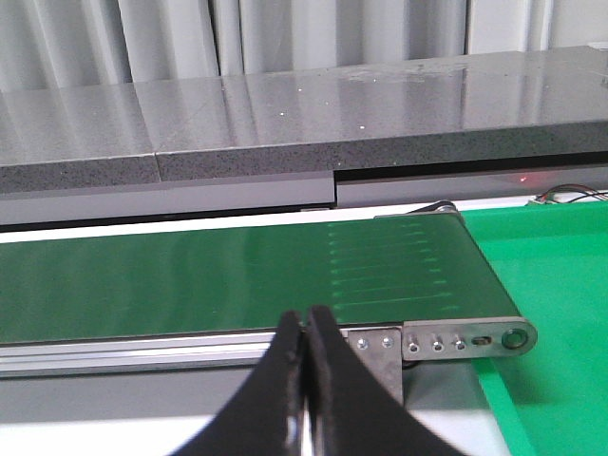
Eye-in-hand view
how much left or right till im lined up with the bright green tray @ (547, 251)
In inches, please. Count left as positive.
-9.5

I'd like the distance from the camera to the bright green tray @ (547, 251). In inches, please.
18.6

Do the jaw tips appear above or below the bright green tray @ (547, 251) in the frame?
below

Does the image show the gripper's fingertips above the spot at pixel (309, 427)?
yes

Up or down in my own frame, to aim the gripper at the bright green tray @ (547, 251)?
down

